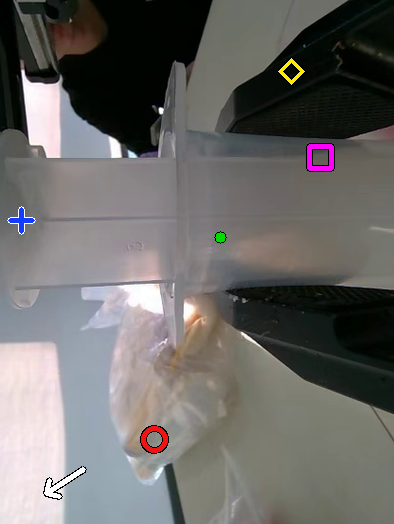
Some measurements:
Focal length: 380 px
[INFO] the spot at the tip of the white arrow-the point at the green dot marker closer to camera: point at the green dot marker
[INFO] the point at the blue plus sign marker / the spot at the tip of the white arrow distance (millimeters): 807
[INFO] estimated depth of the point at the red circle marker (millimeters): 517
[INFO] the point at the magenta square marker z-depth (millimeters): 82
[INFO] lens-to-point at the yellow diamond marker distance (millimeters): 63
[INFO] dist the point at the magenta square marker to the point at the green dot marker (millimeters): 29
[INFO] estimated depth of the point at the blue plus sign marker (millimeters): 70
